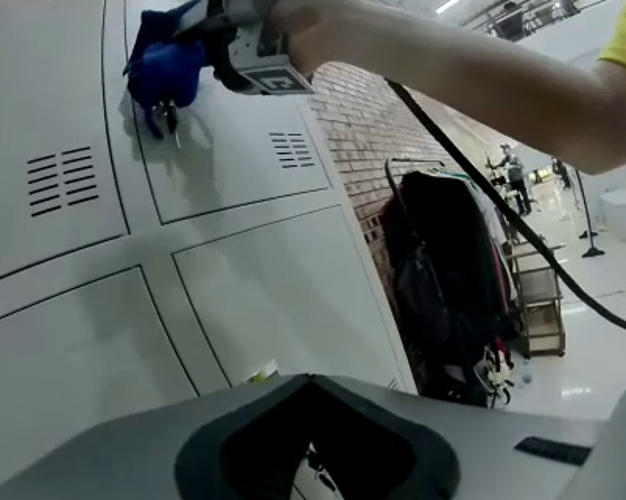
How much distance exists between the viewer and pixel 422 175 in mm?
1067

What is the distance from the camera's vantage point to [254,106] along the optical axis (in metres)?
0.32

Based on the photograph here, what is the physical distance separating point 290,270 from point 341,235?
11.5cm

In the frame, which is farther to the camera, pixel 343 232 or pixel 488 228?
pixel 488 228

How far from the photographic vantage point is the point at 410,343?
1109 mm

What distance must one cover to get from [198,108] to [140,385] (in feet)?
1.05

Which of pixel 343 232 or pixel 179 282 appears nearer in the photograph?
pixel 179 282

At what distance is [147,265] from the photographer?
19.3 centimetres

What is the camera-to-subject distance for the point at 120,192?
190mm

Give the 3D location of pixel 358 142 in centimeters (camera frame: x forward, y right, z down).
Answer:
(128.2, 26.5, -62.5)

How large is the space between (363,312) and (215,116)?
0.36 m

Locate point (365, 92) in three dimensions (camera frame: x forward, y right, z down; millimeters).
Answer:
(1524, 380, -1160)

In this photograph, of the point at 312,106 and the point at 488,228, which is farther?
the point at 312,106

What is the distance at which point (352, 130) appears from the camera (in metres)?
1.27

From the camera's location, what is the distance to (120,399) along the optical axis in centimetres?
14.9

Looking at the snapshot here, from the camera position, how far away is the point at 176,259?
21.2 centimetres

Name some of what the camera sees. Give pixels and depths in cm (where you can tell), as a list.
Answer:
- cable (531, 239)
- cloth (161, 67): 18.0 cm
- black backpack (446, 279): 87.0 cm

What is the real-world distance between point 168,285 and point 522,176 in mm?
5707
